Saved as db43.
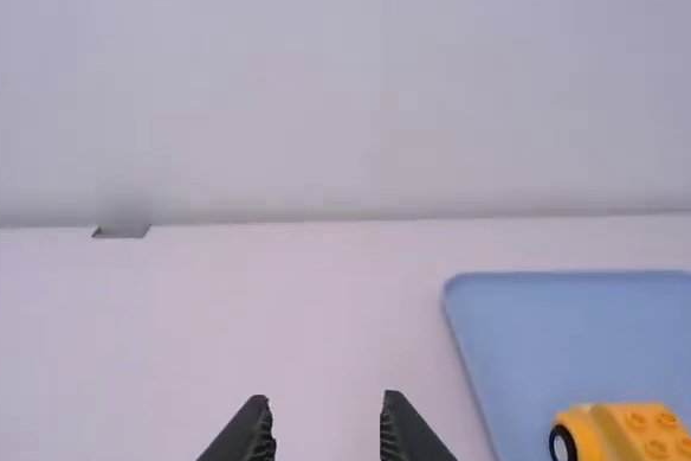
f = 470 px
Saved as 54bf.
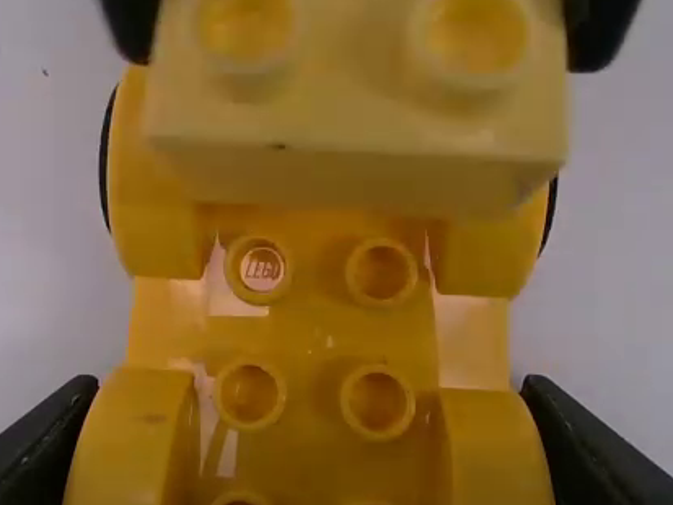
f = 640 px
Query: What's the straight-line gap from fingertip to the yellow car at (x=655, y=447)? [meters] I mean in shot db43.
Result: 0.236 metres.
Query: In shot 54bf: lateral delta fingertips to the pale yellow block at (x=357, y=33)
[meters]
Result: Maybe 0.004 metres to the right.
